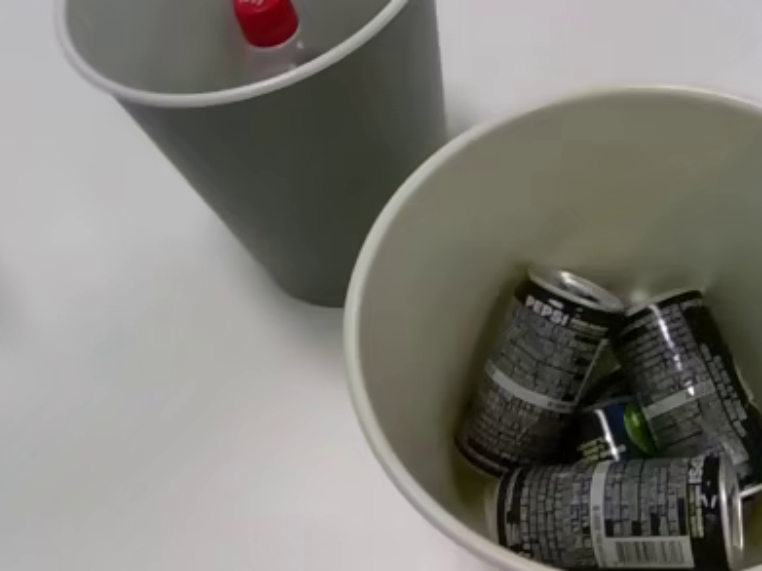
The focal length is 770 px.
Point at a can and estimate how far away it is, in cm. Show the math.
Location: (548, 343)
Edges: (498, 475), (578, 278)
Size in pixels = sqrt((578 - 498)^2 + (475 - 278)^2) = 213 px
True size: about 10.7 cm
Distance from the camera = focal length * true size / size in pixels = 770 * 10.7 / 213 = 38.7 cm
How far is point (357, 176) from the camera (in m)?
0.43
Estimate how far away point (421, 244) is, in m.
0.32
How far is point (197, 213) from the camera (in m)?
0.63
